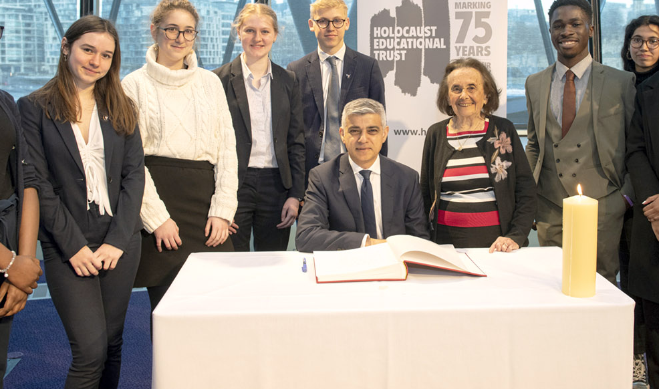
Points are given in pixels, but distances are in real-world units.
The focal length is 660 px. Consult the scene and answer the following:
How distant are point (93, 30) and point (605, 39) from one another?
4.80 metres

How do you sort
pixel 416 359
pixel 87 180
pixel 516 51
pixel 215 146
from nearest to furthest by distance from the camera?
pixel 416 359
pixel 87 180
pixel 215 146
pixel 516 51

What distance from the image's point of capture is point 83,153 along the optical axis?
79.3 inches

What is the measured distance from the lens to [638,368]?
2684 mm

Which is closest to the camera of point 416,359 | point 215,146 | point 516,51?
point 416,359

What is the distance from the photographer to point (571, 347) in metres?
1.40

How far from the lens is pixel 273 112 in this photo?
2707mm

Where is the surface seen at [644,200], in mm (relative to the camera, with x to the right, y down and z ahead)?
(1131, 24, 2301)

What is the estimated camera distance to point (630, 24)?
2917 millimetres

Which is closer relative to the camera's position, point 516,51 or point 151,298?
point 151,298

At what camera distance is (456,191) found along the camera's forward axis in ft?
7.88

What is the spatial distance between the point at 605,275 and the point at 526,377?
49.7 inches

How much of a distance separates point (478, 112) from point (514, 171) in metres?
0.26

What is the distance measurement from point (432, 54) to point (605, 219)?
1.49 m

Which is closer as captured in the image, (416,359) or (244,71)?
(416,359)

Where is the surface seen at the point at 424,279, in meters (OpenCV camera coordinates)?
(0.23, 0.21, 1.60)

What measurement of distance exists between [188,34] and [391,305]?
136 cm

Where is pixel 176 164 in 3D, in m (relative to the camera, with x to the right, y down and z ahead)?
(-0.53, -0.11, 2.33)

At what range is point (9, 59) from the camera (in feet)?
18.3

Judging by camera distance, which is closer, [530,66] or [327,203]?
[327,203]

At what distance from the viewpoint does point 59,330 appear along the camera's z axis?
3765 mm

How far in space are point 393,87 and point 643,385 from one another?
1.93 m

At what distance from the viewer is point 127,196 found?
2.09 meters
